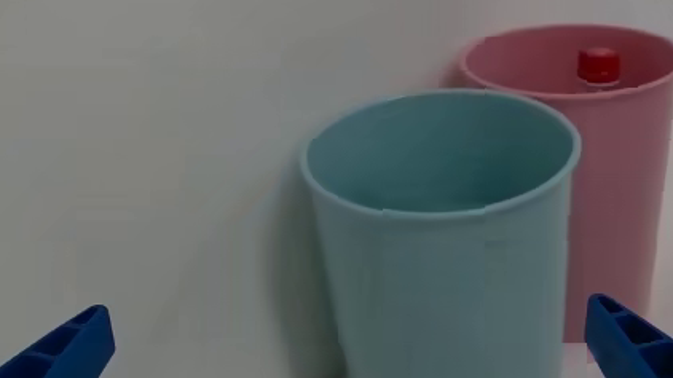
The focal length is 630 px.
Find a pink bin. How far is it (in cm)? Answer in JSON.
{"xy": [637, 155], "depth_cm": 44.2}
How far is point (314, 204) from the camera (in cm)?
36.1
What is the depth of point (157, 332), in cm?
37.9
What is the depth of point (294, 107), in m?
0.415
